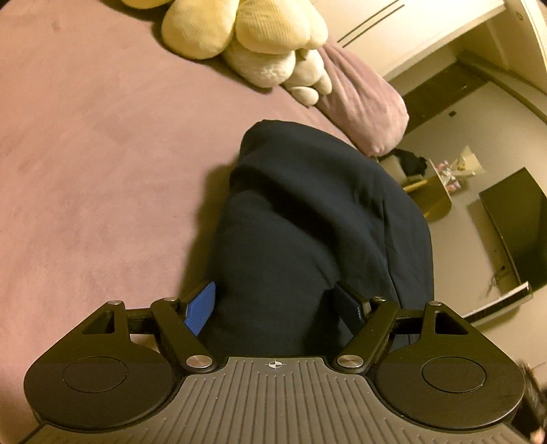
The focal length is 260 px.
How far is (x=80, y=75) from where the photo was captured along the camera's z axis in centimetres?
20.2

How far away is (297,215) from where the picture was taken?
17.0 cm

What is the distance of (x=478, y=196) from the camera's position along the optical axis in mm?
1702

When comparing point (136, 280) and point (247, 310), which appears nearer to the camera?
point (247, 310)

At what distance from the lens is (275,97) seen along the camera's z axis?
53.9 cm

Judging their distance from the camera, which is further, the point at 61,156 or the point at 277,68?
the point at 277,68

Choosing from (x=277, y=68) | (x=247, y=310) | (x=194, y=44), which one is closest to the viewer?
(x=247, y=310)

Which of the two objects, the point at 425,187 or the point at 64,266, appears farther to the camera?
the point at 425,187

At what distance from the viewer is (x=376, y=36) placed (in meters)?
1.491

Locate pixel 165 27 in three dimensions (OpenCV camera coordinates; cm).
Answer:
(-20.7, -37.8, 34.1)

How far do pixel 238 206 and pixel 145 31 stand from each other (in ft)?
1.457

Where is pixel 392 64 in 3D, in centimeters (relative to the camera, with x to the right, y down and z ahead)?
(97.9, -134.9, 164.6)

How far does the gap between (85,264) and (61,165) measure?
95 mm

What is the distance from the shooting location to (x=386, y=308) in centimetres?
9.1

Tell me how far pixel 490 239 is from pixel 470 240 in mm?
178

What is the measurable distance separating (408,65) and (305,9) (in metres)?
1.851

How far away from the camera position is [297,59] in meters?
0.543

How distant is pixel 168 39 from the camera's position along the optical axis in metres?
0.351

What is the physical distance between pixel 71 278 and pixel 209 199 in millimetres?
162

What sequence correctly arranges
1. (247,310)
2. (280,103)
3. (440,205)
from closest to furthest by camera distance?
(247,310) → (280,103) → (440,205)

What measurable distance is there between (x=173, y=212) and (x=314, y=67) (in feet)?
1.904

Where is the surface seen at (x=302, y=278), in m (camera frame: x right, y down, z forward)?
(0.016, 0.030, 0.149)

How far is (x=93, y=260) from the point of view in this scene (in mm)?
156
